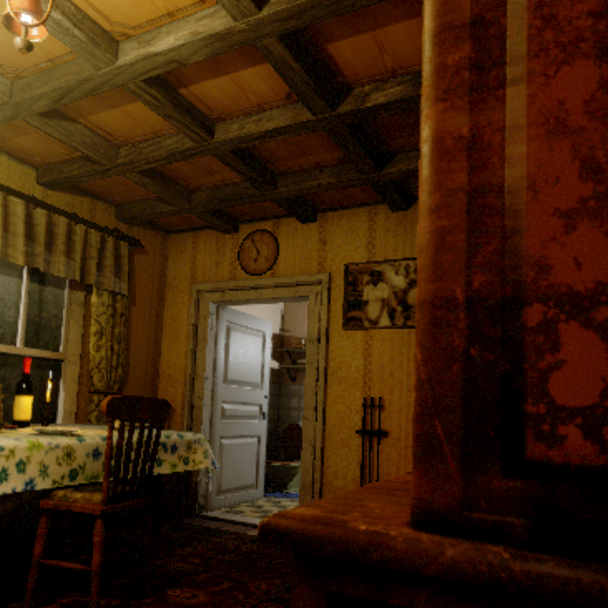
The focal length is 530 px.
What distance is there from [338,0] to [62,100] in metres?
1.74

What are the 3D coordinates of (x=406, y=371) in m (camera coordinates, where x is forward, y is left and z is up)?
(4.36, -0.84, -0.57)

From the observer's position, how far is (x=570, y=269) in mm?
567

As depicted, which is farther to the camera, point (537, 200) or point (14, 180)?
point (14, 180)

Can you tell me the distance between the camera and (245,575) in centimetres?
323

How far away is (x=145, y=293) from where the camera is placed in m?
5.39

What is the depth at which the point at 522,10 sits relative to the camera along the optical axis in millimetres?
649

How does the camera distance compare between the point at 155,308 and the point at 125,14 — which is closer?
the point at 125,14

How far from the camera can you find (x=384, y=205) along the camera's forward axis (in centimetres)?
475

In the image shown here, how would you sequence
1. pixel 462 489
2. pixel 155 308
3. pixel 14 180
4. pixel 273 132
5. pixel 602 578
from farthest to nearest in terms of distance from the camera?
pixel 155 308 > pixel 14 180 > pixel 273 132 > pixel 462 489 > pixel 602 578

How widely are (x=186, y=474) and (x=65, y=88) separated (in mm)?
3514

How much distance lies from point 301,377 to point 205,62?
5.29 metres

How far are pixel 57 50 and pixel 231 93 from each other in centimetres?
95

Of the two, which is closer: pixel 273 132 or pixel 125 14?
pixel 125 14

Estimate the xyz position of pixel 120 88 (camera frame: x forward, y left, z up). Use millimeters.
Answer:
(3270, 1092, 1254)

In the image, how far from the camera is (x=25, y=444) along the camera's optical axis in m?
2.52

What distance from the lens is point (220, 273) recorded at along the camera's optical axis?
5.39m

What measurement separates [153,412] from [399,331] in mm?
2309

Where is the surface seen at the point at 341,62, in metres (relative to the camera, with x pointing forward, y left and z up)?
(2.98, -0.19, 1.26)

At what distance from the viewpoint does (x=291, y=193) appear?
4367 millimetres

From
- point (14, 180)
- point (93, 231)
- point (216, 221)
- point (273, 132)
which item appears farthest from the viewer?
point (216, 221)

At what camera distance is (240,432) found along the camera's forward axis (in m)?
5.66

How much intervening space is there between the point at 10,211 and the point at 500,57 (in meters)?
4.03
